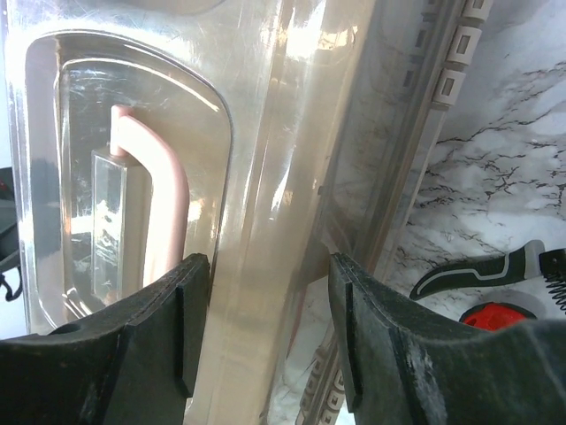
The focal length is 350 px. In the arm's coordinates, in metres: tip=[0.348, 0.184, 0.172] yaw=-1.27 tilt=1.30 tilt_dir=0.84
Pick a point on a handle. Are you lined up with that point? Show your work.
Handle: at (517, 266)
Spot straight below the gripper: (271, 260)
Gap right in the image ≈ 0.020 m
Gap up in the image ≈ -0.007 m
Image right, in the arm's axes = (cos(yaw), sin(yaw)) = (cos(-1.27), sin(-1.27)) = (0.296, -0.955)
Image up, in the arm's axes = (-sin(yaw), cos(yaw)) = (0.955, 0.296)
Move = gap right · image right + gap up · image up = 0.020 · (0.296, -0.955) + (-0.007) · (0.955, 0.296) = (-0.001, -0.021) m
Target = tip + move = (0.348, 0.184) + (-0.001, -0.021) = (0.347, 0.163) m
Length of the move = √((-0.001)² + (-0.021)²) = 0.021 m
Lined up (within 0.02 m)? 0.021 ≥ 0.02, so no
